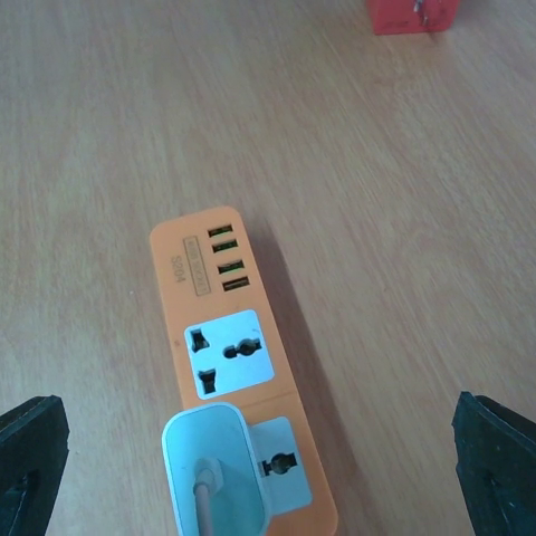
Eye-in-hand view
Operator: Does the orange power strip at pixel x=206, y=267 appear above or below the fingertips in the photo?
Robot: above
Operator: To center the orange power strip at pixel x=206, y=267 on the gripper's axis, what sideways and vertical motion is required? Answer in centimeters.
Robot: 2.6 centimetres left, 2.2 centimetres down
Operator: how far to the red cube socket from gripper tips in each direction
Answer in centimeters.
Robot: 9.8 centimetres right, 9.8 centimetres up, 30.4 centimetres forward
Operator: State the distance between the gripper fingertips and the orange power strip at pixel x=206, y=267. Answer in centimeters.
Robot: 12.6 centimetres
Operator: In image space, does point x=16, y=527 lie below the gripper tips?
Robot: yes
